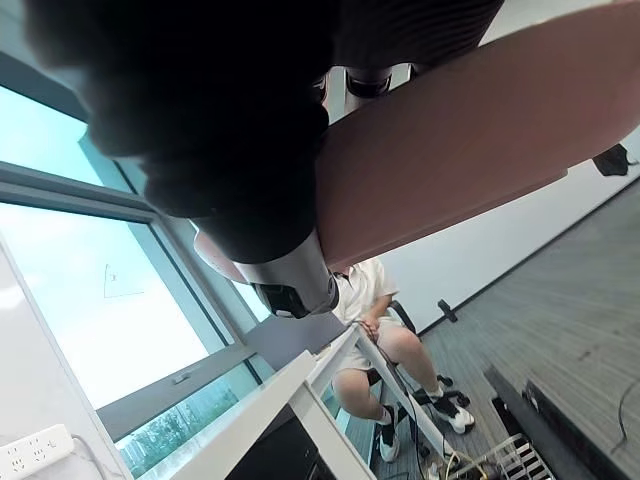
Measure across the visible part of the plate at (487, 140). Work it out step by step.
Physical size: about 4.3 cm
Endpoints: (453, 62), (513, 199)
Size in the image = sqrt((513 - 453)^2 + (199 - 62)^2) = 150 px
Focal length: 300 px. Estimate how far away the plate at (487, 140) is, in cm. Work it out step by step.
Distance from the camera = focal length * physical size / size in the image = 300 * 4.3 / 150 = 8.6 cm
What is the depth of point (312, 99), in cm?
6.4
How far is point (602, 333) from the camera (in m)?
1.28
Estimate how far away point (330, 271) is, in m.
0.11
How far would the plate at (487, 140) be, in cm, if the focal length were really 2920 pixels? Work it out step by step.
Distance from the camera = focal length * physical size / size in the image = 2920 * 4.3 / 150 = 83.7 cm
